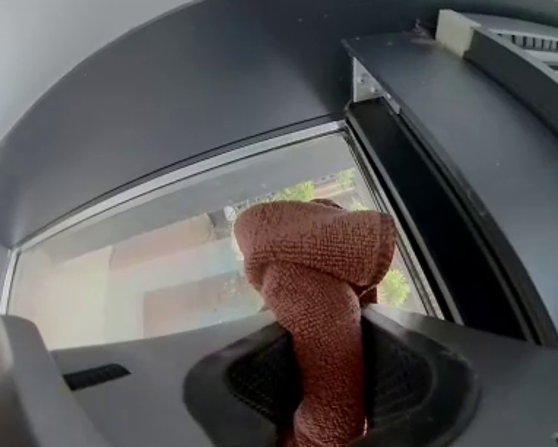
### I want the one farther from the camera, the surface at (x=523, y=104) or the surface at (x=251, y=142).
surface at (x=251, y=142)

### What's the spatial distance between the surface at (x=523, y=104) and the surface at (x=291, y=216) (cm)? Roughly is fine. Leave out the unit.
13

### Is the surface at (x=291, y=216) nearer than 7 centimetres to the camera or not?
No

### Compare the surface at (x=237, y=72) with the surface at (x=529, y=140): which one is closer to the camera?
surface at (x=529, y=140)

